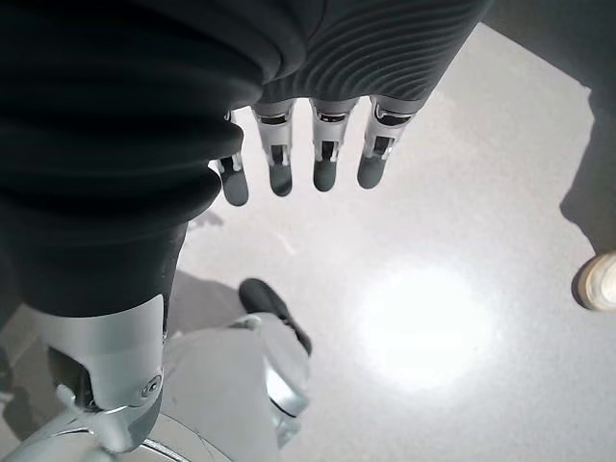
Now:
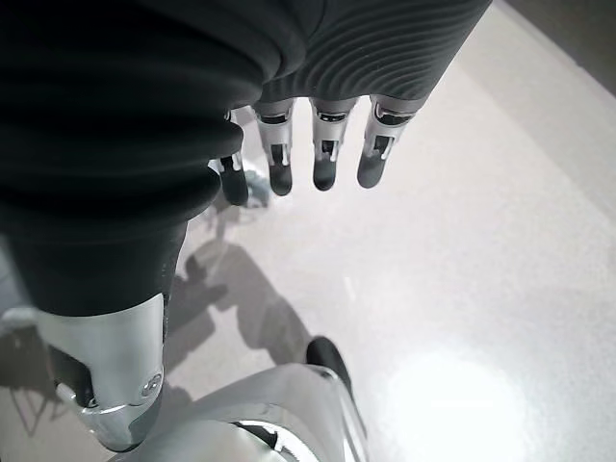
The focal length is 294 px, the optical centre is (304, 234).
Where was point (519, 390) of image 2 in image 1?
[430, 254]
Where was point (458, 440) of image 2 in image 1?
[399, 315]
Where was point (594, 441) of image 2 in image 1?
[499, 268]
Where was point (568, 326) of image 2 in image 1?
[448, 188]
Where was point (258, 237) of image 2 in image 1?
hidden
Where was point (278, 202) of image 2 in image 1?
hidden
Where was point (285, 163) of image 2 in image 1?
on the gripper
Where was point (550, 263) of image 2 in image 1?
[418, 143]
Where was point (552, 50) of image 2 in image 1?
out of view
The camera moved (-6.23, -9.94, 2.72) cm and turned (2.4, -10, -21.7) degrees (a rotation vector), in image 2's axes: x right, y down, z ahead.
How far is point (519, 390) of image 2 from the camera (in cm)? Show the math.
Same point in image 1: (430, 254)
Lens distortion: small
Corrected for the turn = (430, 254) rotated by (-2.4, 10, 21.7) degrees = (475, 329)
Disparity in y = 329 - 390 = -61 px
Pixels from centre = 329 - 234 = 95 px
Depth = (focal length * move down - pixels from centre * move ahead) / disparity = (294 * (-9.94) - 95 * 2.72) / (-61) = (-2922.36 - 258.4) / (-61) = -3180.76 / (-61) = 52.1 cm
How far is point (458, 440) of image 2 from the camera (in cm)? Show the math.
Same point in image 1: (399, 315)
Lens distortion: small
Corrected for the turn = (399, 315) rotated by (-2.4, 10, 21.7) degrees = (417, 376)
Disparity in y = 376 - 440 = -64 px
Pixels from centre = 376 - 234 = 142 px
Depth = (focal length * move down - pixels from centre * move ahead) / disparity = (294 * (-9.94) - 142 * 2.72) / (-64) = (-2922.36 - 386.24) / (-64) = -3308.6 / (-64) = 51.7 cm
